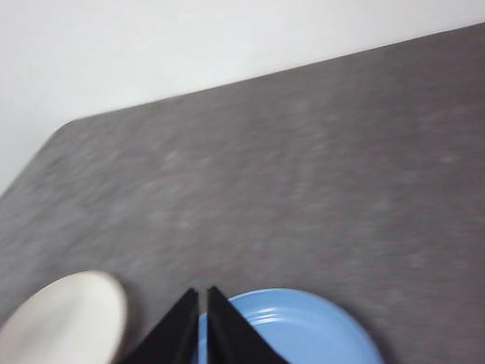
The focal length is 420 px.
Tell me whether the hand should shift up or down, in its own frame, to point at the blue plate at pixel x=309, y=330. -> Down.
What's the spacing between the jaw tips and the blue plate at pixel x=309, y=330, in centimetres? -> About 30 cm.
